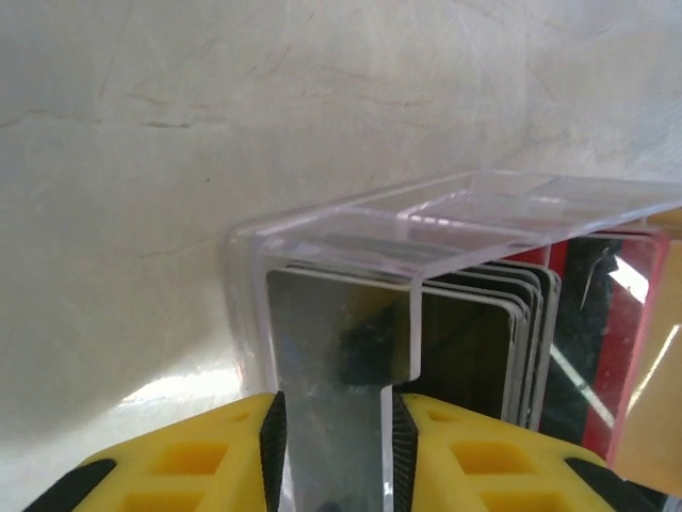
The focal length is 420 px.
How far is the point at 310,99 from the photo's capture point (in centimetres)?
10.3

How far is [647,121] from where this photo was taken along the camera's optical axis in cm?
22.7

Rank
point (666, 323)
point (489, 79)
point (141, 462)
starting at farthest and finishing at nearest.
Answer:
point (489, 79)
point (666, 323)
point (141, 462)

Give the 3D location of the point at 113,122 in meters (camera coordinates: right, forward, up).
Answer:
(-0.042, 0.079, 0.026)

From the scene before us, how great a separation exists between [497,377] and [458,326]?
1.2 centimetres

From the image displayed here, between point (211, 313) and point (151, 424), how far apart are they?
3.0 centimetres

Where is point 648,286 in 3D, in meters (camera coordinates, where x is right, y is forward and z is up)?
(0.072, 0.095, -0.007)

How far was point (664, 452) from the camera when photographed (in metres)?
0.126

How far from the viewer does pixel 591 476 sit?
0.057 metres

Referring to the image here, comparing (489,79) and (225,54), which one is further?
(489,79)

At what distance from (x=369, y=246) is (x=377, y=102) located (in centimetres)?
4.4

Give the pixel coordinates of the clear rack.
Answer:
[481, 208]

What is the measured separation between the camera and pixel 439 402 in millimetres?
82

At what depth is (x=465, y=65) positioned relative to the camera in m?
0.131

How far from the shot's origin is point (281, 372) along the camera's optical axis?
0.340 ft

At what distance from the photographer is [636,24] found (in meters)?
0.190

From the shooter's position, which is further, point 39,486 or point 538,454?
point 39,486
